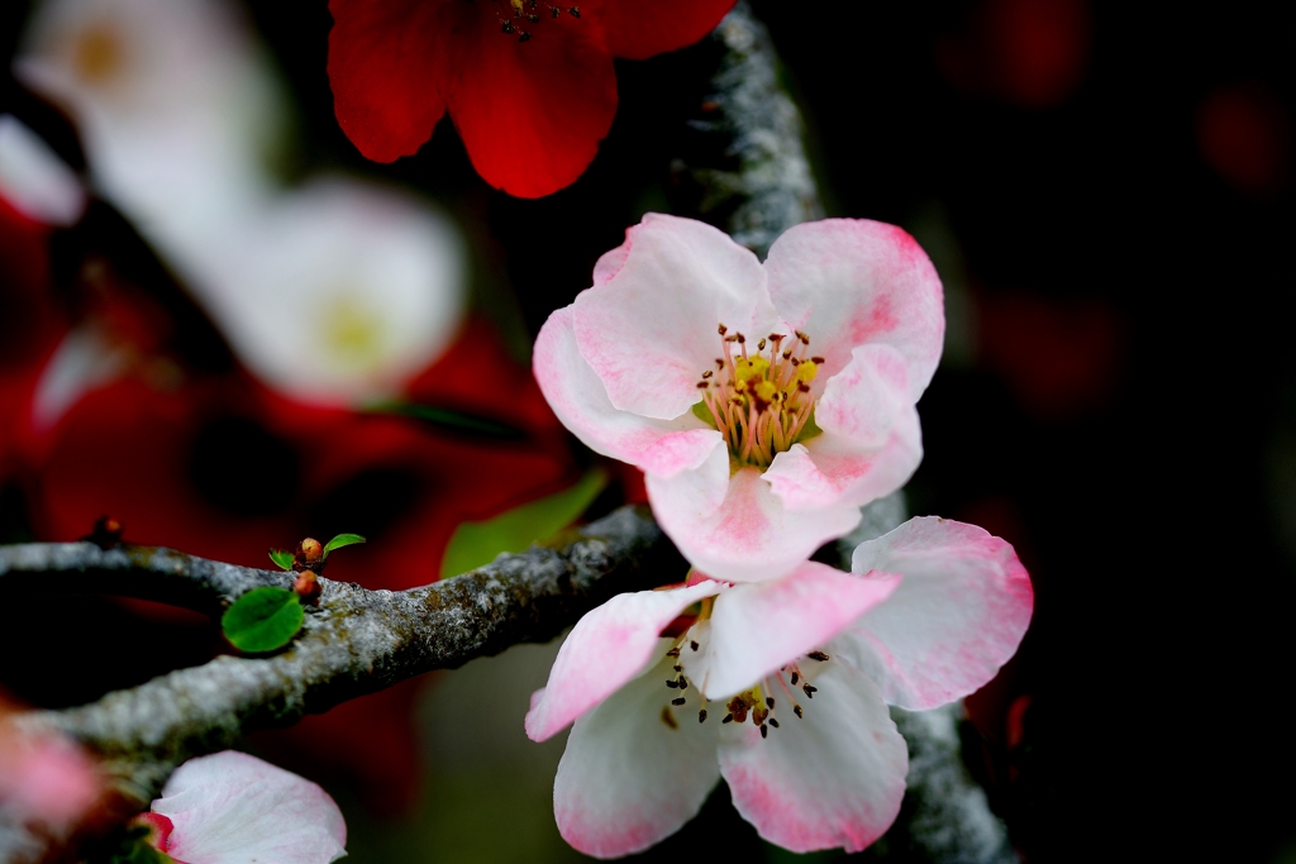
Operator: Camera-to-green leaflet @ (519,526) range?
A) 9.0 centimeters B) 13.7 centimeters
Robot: B) 13.7 centimeters
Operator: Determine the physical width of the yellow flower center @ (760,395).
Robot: 1.1 centimeters
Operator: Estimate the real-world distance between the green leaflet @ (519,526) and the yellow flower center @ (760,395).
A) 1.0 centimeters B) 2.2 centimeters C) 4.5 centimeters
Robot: C) 4.5 centimeters
